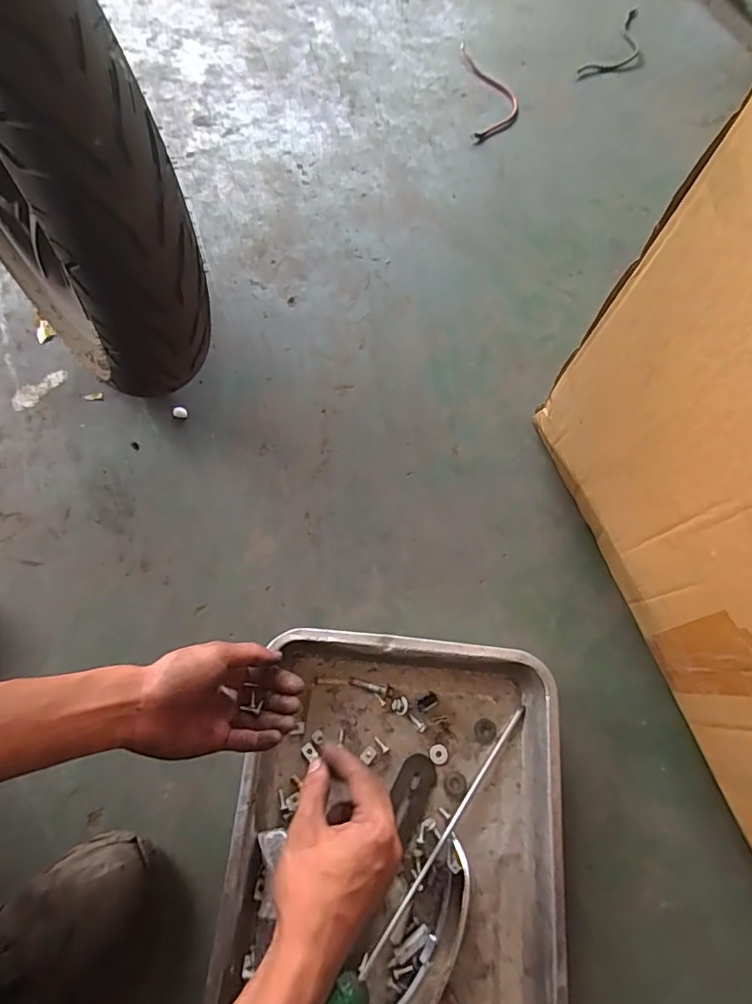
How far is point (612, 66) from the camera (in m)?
0.966
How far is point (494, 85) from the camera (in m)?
0.913
